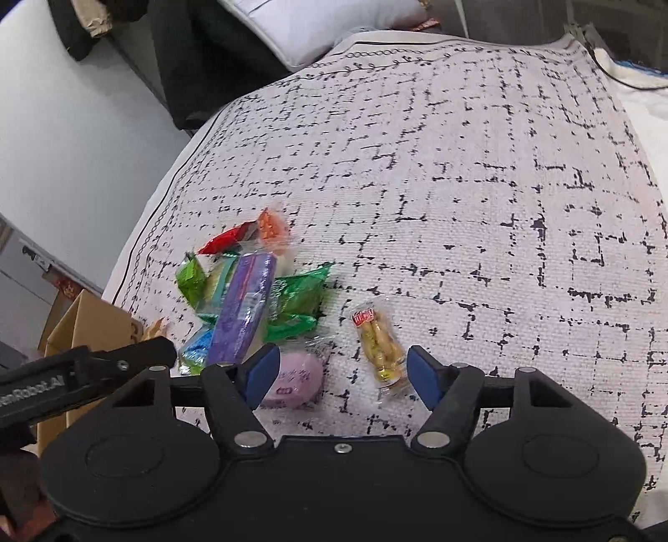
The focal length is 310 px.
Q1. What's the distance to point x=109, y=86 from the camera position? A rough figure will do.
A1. 0.93 m

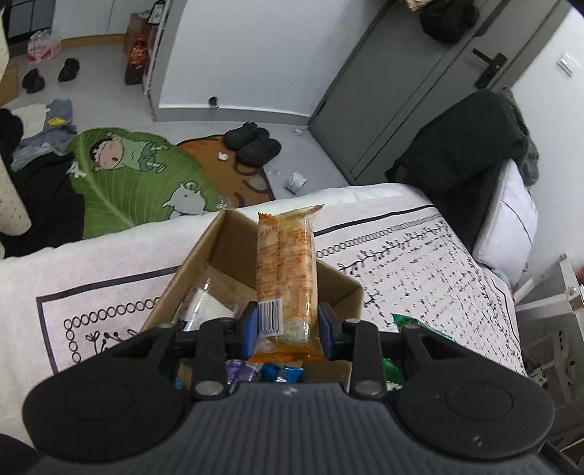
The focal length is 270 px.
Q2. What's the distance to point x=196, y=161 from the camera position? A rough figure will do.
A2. 0.99 m

